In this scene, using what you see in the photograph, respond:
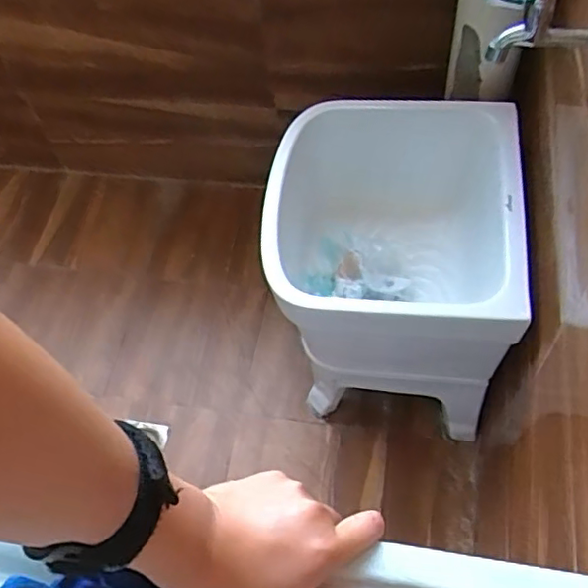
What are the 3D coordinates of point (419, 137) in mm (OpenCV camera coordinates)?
(218, -273, 1053)

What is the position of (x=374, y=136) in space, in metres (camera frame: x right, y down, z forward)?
(0.142, -0.277, 1.065)

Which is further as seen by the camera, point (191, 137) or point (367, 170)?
point (191, 137)

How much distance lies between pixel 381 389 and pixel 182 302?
54.5 cm

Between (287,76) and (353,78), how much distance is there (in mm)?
140

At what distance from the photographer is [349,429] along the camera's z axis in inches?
49.73

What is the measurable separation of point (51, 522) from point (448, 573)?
8.68 inches

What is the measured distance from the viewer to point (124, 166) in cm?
158.6

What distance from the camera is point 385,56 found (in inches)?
48.70

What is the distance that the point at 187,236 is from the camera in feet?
4.846

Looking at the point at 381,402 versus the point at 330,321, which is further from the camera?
the point at 381,402

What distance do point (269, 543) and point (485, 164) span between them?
2.868 feet

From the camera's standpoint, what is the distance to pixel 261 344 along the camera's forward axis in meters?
1.332

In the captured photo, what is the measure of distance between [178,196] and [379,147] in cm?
63.3

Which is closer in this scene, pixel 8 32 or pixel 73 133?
pixel 8 32

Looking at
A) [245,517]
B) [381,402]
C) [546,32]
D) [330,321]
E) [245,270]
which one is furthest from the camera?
[245,270]

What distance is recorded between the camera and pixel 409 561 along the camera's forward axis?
333mm

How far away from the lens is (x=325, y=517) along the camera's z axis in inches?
13.01

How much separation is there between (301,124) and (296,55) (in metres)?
0.266

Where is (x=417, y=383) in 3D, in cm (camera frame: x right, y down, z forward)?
(21.5, 15.6, 104.6)

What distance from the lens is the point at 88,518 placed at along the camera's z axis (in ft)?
0.731

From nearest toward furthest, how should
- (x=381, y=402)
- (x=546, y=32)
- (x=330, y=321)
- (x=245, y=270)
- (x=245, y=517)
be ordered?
(x=245, y=517) < (x=546, y=32) < (x=330, y=321) < (x=381, y=402) < (x=245, y=270)

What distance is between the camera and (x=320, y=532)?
12.71 inches
